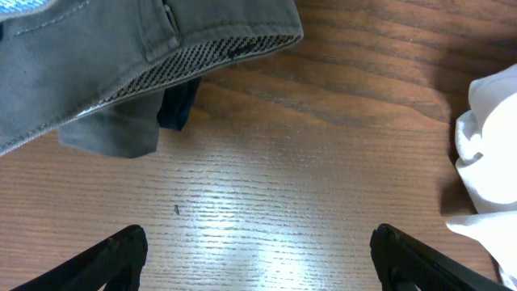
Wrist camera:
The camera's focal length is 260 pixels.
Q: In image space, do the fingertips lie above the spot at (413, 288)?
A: yes
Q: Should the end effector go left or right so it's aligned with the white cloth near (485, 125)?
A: right
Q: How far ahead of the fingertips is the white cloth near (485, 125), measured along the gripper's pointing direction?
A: approx. 7.3 cm
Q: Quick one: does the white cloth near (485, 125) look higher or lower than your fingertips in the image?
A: higher
